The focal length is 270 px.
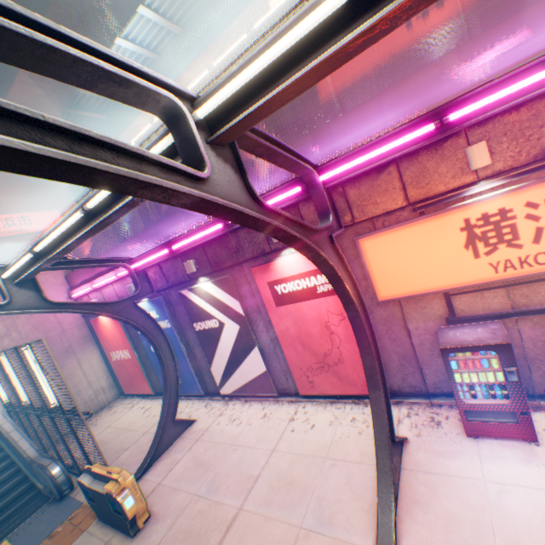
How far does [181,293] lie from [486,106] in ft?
30.7

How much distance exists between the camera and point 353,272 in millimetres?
6816

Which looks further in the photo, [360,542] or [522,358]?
[522,358]

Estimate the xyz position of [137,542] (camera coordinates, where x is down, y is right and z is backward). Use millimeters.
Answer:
(5969, -2980, -6016)

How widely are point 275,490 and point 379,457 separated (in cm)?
254

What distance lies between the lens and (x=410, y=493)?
495 cm

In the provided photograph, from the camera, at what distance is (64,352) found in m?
13.4

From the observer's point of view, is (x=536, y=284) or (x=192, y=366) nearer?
(x=536, y=284)

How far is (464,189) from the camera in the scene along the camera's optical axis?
5.29m

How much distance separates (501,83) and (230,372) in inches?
394

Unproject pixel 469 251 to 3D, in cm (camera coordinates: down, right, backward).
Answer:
(-41, 383, -530)

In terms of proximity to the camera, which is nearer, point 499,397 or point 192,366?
point 499,397

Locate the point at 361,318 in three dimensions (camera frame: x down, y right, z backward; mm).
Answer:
(923, 1804, -5523)

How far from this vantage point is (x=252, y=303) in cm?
867

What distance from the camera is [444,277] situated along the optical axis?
5637 mm

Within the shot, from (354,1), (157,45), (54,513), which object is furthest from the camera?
(157,45)

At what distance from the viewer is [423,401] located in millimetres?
6766

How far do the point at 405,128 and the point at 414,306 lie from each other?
12.6 ft

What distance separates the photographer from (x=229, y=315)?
912cm

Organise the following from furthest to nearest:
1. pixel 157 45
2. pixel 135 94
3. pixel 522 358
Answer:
pixel 157 45, pixel 522 358, pixel 135 94

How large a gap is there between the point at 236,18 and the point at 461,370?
14317 millimetres

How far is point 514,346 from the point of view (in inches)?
222

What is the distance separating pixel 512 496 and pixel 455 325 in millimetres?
2877
